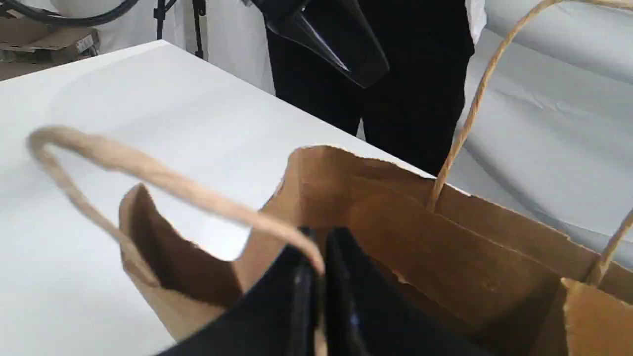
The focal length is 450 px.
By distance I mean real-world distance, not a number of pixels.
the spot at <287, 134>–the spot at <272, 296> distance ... 62 cm.
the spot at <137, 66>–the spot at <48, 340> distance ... 56 cm.
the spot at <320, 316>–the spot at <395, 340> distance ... 5 cm.
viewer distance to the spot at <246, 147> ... 66 cm.
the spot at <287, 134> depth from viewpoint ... 70 cm.
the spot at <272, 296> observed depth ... 8 cm.
